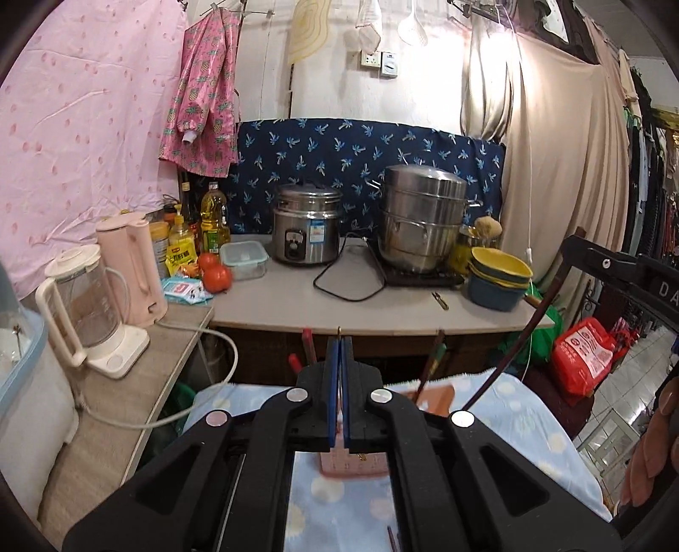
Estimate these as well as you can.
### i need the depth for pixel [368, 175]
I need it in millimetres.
1029 millimetres.

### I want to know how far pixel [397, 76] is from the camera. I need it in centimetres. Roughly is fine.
92 centimetres.

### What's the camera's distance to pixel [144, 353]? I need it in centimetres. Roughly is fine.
41 centimetres.

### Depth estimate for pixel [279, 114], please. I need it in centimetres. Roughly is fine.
98 centimetres.

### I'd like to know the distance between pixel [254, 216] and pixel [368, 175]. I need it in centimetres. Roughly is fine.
54 centimetres.

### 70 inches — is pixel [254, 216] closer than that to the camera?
Yes.

